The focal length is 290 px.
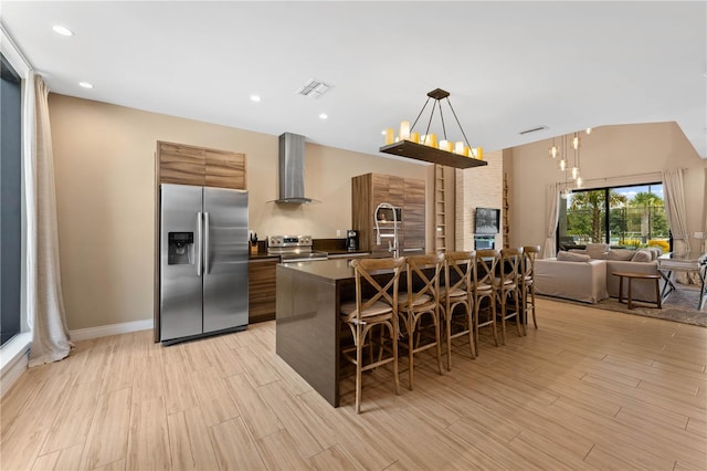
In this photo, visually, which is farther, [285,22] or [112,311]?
[112,311]

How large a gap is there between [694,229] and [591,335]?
573 centimetres

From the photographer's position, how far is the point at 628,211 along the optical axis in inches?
301

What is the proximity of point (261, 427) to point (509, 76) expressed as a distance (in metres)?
3.71

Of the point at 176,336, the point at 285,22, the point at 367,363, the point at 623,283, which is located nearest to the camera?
the point at 285,22

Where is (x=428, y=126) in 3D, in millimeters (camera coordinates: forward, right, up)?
(4109, 1043, 1523)

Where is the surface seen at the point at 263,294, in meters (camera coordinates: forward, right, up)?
(4.07, -1.25, -0.82)

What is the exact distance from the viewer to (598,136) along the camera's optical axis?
311 inches

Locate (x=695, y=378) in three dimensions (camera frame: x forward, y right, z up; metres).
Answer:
(2.50, 2.91, -1.22)

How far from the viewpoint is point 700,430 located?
186cm

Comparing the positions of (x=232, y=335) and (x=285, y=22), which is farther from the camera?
(x=232, y=335)

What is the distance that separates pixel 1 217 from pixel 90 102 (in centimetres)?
162

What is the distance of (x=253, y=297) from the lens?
3.98 metres

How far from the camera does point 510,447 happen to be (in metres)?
1.71

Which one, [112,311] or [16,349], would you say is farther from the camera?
[112,311]

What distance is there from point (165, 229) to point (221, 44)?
2017 millimetres

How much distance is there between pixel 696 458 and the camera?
1634mm

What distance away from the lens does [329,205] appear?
5.41 m

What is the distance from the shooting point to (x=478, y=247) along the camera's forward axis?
26.6ft

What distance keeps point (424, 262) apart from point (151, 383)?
248cm

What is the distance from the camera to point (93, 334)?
3459 millimetres

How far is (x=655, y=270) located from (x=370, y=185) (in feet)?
15.5

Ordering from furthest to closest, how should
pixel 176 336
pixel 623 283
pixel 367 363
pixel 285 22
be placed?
pixel 623 283
pixel 176 336
pixel 367 363
pixel 285 22
